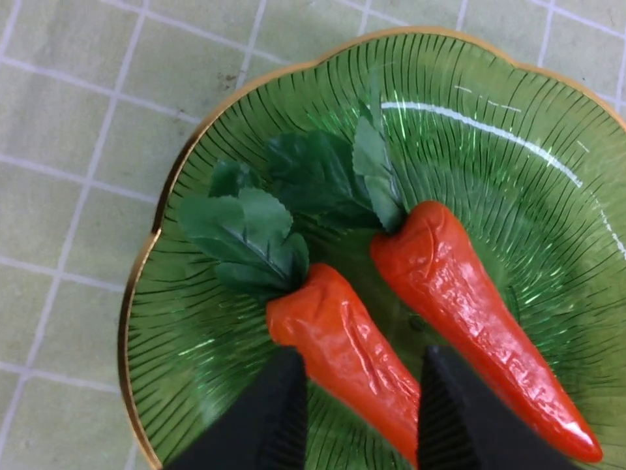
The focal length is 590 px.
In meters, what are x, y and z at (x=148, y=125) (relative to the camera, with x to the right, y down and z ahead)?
(-0.070, -0.047, 0.260)

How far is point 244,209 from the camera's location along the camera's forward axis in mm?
220

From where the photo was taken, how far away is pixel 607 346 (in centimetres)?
27.5

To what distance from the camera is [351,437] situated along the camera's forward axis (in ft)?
0.837

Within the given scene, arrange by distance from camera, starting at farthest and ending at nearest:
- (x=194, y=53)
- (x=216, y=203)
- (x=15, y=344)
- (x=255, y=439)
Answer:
(x=194, y=53) > (x=15, y=344) > (x=216, y=203) > (x=255, y=439)

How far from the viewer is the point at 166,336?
22.7 centimetres

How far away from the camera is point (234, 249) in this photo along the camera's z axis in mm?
227

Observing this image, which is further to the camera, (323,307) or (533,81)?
(533,81)

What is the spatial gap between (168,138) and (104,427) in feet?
0.400

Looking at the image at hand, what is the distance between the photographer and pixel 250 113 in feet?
0.774

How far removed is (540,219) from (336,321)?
0.408 feet

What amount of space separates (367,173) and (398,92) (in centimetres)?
4.1

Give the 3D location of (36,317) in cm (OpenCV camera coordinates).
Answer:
(-10.9, 3.3, 24.2)

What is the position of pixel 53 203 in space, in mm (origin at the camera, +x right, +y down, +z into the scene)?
(-105, -13, 249)

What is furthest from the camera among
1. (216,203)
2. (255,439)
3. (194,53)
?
(194,53)

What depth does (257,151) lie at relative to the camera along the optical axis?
24.9 cm

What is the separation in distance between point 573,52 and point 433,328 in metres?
0.168

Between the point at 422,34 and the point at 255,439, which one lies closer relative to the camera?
the point at 255,439

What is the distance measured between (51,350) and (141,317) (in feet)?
0.167

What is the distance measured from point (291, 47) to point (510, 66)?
0.100 meters

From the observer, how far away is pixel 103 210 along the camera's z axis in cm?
25.2

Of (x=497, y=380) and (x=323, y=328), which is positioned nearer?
(x=323, y=328)

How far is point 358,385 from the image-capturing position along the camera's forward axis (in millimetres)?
227
